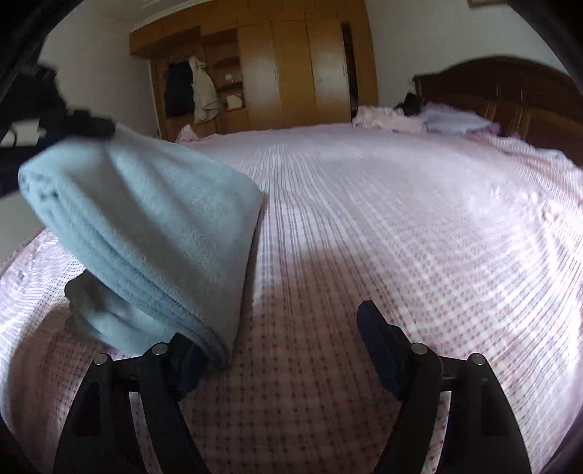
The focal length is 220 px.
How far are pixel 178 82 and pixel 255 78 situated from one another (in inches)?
46.56

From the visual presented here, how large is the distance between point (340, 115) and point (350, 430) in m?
2.818

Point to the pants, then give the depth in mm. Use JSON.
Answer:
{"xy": [145, 225], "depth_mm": 89}

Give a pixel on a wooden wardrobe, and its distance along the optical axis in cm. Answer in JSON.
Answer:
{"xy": [292, 73], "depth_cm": 204.5}

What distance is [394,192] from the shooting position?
271 mm

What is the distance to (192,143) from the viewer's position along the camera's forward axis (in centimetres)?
117.3

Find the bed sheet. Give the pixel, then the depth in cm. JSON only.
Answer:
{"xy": [401, 218], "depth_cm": 21.1}

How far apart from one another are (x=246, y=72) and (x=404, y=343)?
2.883 meters

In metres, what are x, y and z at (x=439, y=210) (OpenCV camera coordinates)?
(0.173, -0.040, 0.220)

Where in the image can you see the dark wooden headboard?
(510, 94)

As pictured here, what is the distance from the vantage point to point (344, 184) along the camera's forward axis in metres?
0.303

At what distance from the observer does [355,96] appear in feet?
7.055

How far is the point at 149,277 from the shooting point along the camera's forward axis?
7.4 centimetres

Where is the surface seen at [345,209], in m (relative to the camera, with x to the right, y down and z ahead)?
(0.058, -0.039, 0.239)

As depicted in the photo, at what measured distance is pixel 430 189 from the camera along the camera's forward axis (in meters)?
0.274

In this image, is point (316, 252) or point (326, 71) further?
point (326, 71)

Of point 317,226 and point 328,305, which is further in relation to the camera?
point 317,226

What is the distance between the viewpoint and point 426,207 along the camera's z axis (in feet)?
0.754

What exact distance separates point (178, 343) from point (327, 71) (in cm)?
287.7

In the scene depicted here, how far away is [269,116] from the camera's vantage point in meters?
2.333

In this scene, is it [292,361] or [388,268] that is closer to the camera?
[292,361]
